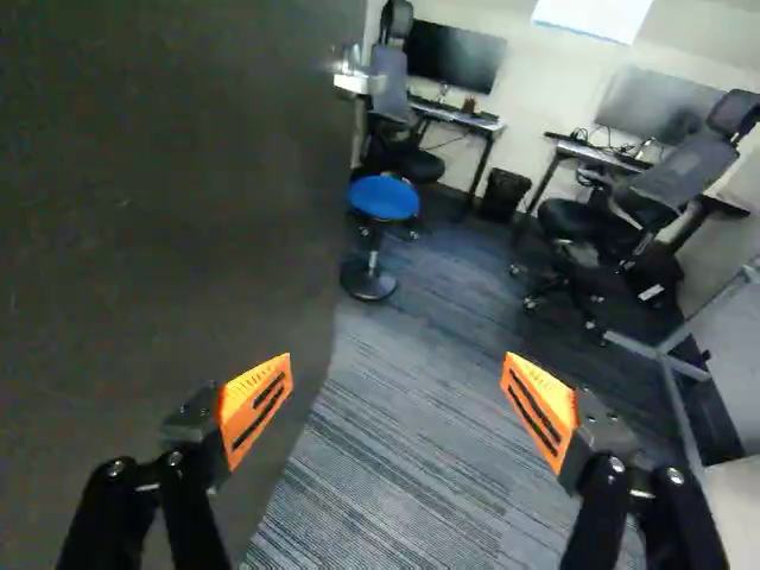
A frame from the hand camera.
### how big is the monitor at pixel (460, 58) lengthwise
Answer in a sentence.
The object referred to as the monitor at pixel (460, 58) is roughly 79 cm long.

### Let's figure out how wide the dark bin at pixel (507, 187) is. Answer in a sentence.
The breadth of the dark bin at pixel (507, 187) is about 31 cm.

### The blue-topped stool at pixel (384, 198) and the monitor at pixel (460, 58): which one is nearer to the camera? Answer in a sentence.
Between the blue-topped stool at pixel (384, 198) and the monitor at pixel (460, 58), the lens is nearest to the blue-topped stool.

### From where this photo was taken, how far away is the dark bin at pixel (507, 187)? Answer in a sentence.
The scene depth at the dark bin at pixel (507, 187) is 246 cm.

